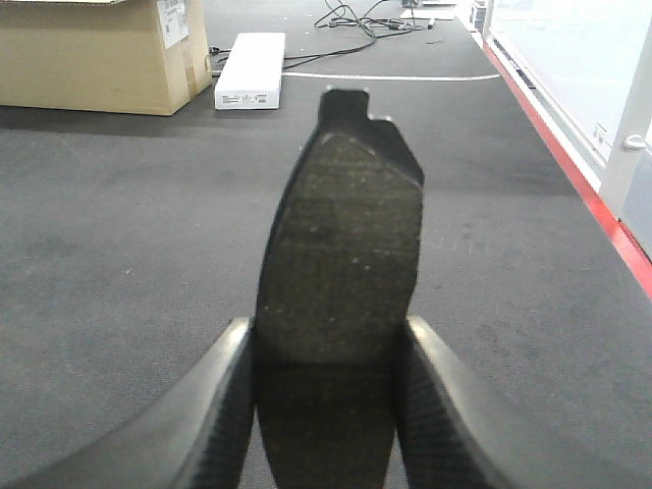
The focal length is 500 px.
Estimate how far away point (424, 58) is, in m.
1.472
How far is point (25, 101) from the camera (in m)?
1.102
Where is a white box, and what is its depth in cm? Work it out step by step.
Location: (248, 84)
Opposite edges: (222, 71), (281, 71)
Apparent size = 281 - 222 = 59 px
Actual size ≈ 13.8 cm
Distance = focal length * actual size / apparent size = 500 * 13.8 / 59 = 116.9 cm
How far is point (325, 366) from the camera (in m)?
0.122
